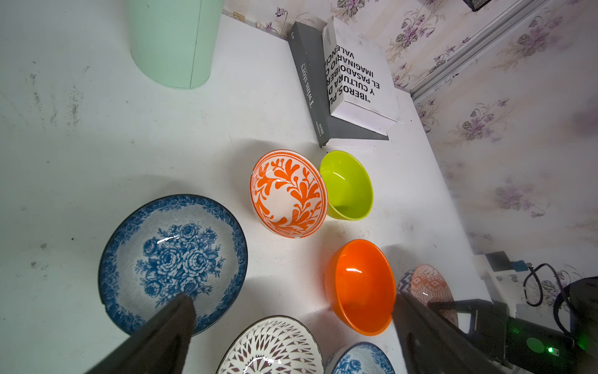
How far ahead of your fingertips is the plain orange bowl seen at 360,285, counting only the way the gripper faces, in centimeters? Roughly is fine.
Approx. 16 cm.
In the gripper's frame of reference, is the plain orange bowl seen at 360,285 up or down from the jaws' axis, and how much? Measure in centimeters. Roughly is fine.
The gripper should go 19 cm down.
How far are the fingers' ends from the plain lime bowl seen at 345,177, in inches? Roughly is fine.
About 12 in.
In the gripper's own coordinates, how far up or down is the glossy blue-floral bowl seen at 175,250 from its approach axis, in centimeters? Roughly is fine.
Move 8 cm down.
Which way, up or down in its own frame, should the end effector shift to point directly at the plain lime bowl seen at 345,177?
Shift down.
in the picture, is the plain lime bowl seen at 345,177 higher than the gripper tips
Yes.
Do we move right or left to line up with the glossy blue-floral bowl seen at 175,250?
Left, no doubt.
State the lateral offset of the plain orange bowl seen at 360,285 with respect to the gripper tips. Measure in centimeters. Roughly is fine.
Looks like 10 cm right.
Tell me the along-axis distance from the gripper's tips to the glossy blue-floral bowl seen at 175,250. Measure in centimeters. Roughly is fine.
Looks like 11 cm.
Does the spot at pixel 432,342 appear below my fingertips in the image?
Yes.
